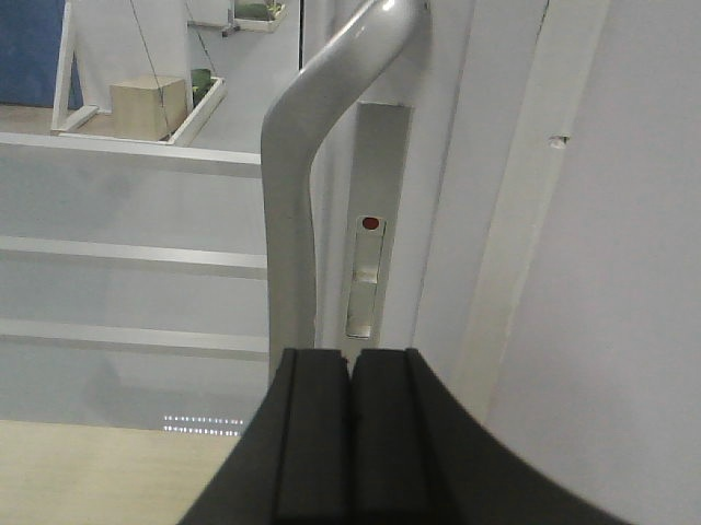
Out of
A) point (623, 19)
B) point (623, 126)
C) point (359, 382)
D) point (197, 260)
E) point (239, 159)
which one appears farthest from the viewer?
point (239, 159)

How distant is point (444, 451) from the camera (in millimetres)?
77

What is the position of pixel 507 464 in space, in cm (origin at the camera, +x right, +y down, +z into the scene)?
(2.2, 3.1, 7.5)

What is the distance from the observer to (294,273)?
254 mm

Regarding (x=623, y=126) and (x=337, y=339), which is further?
(x=337, y=339)

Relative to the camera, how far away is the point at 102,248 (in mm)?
320

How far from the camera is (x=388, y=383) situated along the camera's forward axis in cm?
9.6

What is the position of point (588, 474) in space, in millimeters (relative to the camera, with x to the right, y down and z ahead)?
(173, 166, 387)

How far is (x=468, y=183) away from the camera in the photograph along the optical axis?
0.892 ft

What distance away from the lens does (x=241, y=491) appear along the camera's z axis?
7.0cm

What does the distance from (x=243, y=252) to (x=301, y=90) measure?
0.132 metres

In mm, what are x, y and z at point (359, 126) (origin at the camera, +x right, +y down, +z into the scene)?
(7, -56, 263)

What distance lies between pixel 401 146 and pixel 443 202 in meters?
0.037

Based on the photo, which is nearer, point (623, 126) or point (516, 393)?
point (623, 126)

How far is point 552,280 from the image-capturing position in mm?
303

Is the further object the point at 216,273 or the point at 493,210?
the point at 216,273

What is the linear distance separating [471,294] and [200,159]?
18.2 cm

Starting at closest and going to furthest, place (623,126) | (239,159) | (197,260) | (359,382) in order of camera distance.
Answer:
1. (359,382)
2. (623,126)
3. (197,260)
4. (239,159)

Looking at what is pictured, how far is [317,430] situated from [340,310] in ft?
0.754

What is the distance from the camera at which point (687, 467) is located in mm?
392

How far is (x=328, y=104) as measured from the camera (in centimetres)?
21.7

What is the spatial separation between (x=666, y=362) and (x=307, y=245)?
266 millimetres
